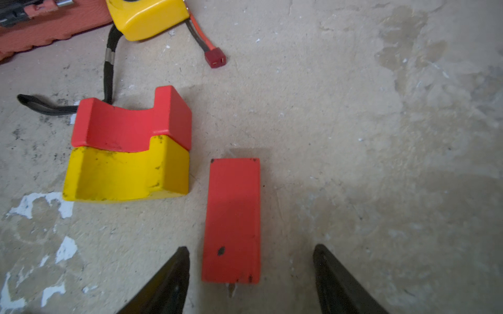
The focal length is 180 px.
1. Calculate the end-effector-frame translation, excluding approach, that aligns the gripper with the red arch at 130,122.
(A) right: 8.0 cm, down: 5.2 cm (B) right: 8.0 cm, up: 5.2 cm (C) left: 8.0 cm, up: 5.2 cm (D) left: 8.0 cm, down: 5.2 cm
C
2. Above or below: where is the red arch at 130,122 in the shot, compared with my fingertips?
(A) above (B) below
A
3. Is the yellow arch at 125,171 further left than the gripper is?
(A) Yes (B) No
A
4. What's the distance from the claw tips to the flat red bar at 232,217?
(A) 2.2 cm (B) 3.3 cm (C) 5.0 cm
A
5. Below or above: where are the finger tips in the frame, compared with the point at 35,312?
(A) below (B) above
B
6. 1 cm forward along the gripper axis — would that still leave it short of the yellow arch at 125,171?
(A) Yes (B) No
A
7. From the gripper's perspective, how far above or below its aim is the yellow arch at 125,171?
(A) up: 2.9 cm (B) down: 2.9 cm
A
